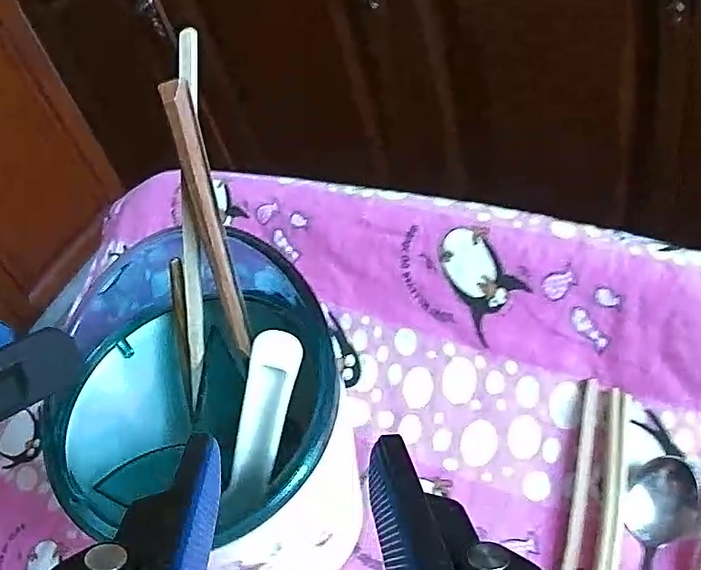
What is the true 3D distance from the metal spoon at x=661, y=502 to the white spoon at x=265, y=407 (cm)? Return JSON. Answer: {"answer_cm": 19.6}
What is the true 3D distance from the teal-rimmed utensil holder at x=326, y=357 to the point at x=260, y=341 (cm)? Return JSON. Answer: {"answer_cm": 3.3}
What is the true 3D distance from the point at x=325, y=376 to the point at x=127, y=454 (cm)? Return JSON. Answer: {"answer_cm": 10.7}
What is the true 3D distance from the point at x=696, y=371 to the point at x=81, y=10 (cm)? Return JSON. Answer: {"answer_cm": 109.3}
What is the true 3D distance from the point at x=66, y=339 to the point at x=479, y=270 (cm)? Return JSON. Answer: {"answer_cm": 21.8}
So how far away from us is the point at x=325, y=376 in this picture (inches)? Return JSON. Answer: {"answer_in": 7.3}
